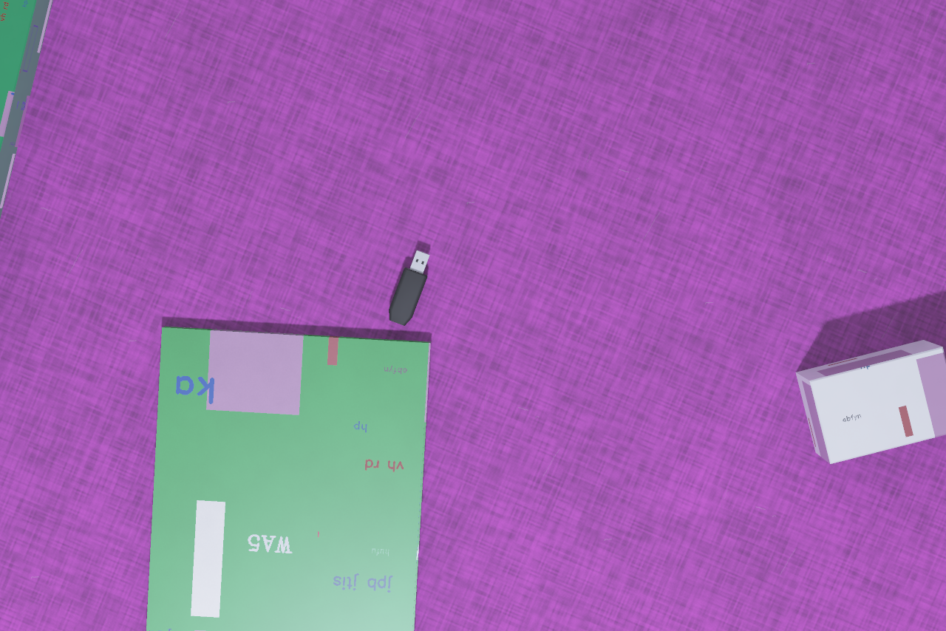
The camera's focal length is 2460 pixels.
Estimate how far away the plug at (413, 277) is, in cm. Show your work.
Real span ≈ 4.3 cm
Edge pixels: (397, 322), (423, 252)
Apparent span = √((423 − 397)² + (322 − 252)²) = 75 px
Depth = focal length × real span ÷ apparent span = 2460 × 4.3 ÷ 75 = 141.0 cm
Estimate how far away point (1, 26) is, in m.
1.38
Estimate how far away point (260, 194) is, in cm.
143.8
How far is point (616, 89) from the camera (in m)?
1.44
